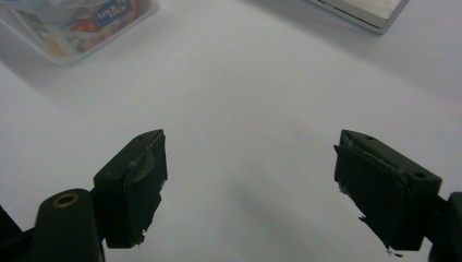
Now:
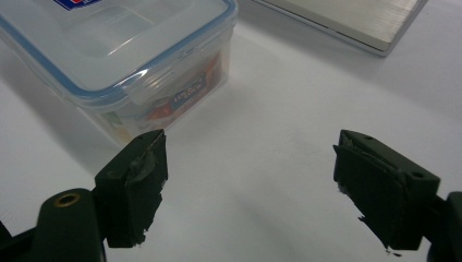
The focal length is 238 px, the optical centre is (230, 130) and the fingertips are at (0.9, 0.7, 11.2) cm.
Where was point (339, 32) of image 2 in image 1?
[337, 8]
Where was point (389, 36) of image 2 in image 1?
[387, 12]
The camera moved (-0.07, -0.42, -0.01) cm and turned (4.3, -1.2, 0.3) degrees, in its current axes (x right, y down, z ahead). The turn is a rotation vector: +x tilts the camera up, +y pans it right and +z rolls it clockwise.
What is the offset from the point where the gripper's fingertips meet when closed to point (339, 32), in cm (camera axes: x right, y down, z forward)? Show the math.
Same point in image 1: (337, 8)
Lens distortion: small
With the camera's turn undone = (337, 8) rotated by (-4.3, 1.2, -0.3) degrees = (339, 28)
Parallax in y = 28 - 32 = -4 px, too small to triangulate
Depth ≈ 24.2 cm
Right of the camera ≈ 11.2 cm
Down from the camera ≈ -10.1 cm
From the fingertips = (right, down, depth) - fingertips = (11.2, -10.1, 24.2) - (0.9, 0.7, 11.2) = (10.3, -10.8, 13.0) cm
Between the fingers? no
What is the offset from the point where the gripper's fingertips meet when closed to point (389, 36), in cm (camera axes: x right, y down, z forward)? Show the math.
Same point in image 1: (387, 12)
Lens distortion: small
With the camera's turn undone = (387, 12) rotated by (-4.3, 1.2, -0.3) degrees = (388, 31)
Parallax in y = 31 - 36 = -5 px, too small to triangulate
Depth ≈ 22.7 cm
Right of the camera ≈ 15.4 cm
Down from the camera ≈ -9.1 cm
From the fingertips = (right, down, depth) - fingertips = (15.4, -9.1, 22.7) - (0.9, 0.7, 11.2) = (14.5, -9.8, 11.5) cm
Between the fingers? no
